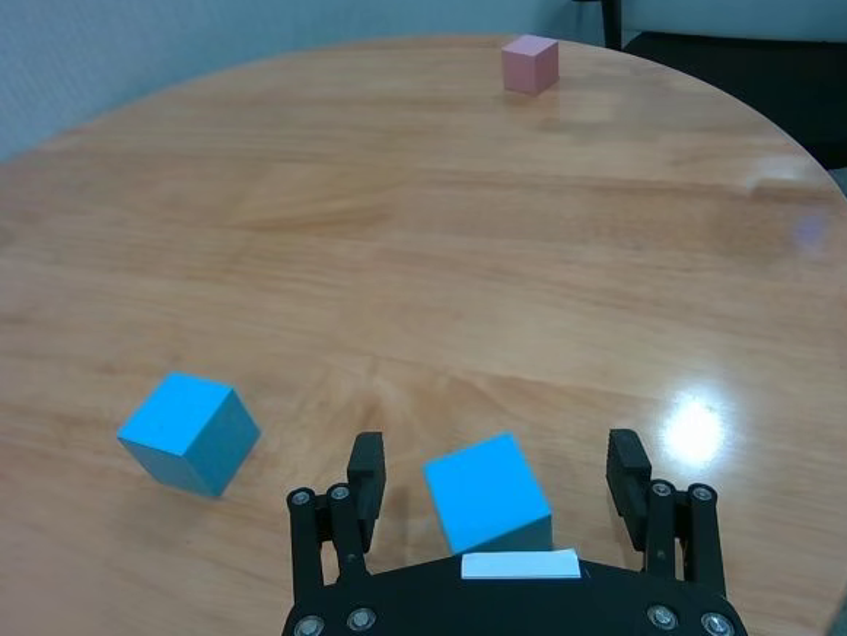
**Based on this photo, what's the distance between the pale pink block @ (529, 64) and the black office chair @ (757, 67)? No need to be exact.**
93 cm

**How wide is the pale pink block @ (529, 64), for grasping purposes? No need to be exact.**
4 cm

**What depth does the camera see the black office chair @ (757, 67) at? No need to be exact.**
111 cm

